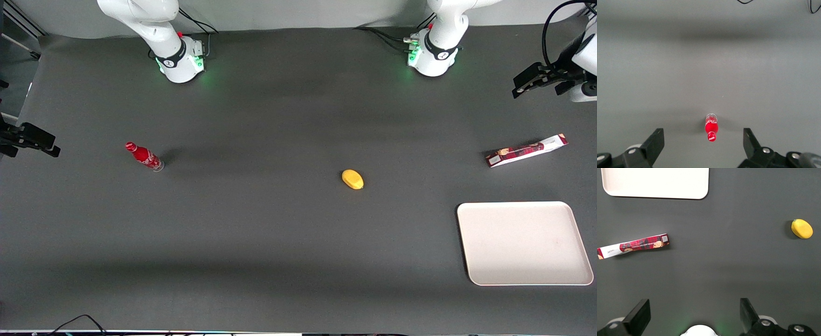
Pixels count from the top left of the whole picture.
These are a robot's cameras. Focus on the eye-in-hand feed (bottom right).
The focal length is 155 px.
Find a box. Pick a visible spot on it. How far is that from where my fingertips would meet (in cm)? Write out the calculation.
Where the fingertips would meet: pixel (693, 299), depth ≈ 16.3 cm
Box: pixel (633, 246), depth ≈ 52.1 cm
Forward = object depth − fingertip depth = 52.1 − 16.3 = 35.8 cm
Right of the fingertips ≈ -23.2 cm
Down from the fingertips ≈ -6.4 cm
Total distance = √(forward² + right² + down²) = √(35.8² + (-23.2)² + (-6.4)²) = 43.1 cm
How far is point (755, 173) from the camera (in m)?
0.517
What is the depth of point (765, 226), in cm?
55.6
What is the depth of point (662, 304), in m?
0.620
